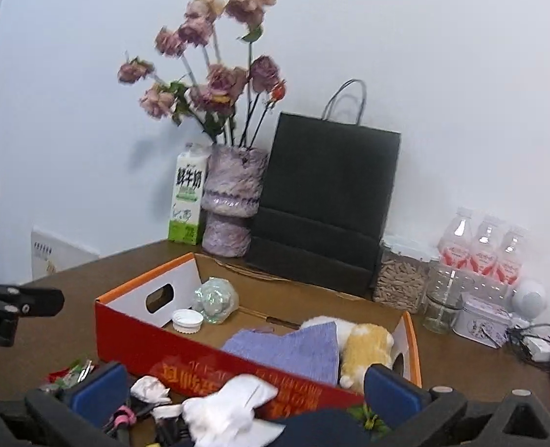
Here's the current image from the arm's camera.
### Report the depth value at the surface at 347,287. Give it in cm.
69.7 centimetres

### At what distance from the camera does the crumpled white tissue at 231,413 appear, in cm?
20.7 centimetres

### Now find how far the dark blue cloth at 310,440 is from the crumpled white tissue at 231,413. Give it in cm.
5.4 centimetres

### Tell me which of the dark blue cloth at 310,440 and the surface at 412,145 is more distant from the lens.
the surface at 412,145

